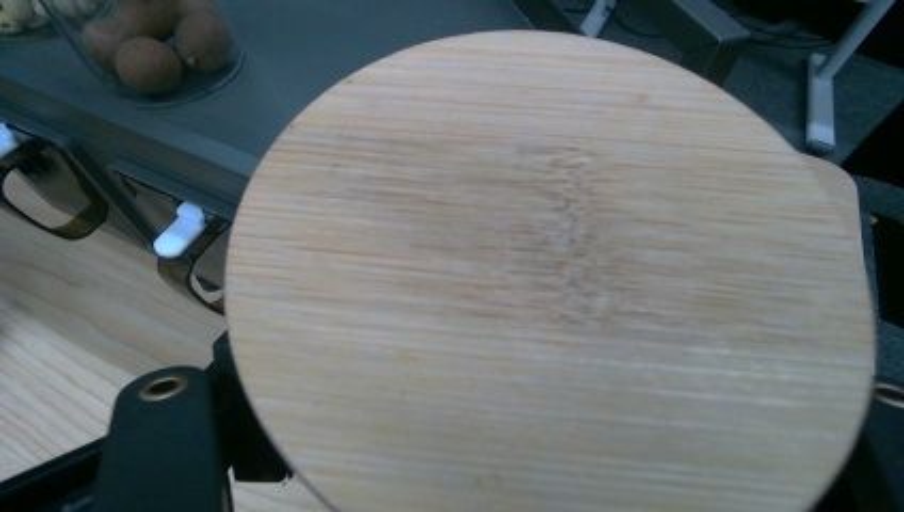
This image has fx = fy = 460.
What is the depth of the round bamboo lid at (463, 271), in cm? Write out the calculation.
Real size ≈ 9.0 cm
Endpoints: (227, 271), (864, 271)
Size in the image = 864 - 227 = 637 px
Distance from the camera = focal length · real size / size in the image = 460 · 9.0 / 637 = 6.5 cm
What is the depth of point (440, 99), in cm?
7.6
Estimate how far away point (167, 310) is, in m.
0.28
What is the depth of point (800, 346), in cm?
6.1
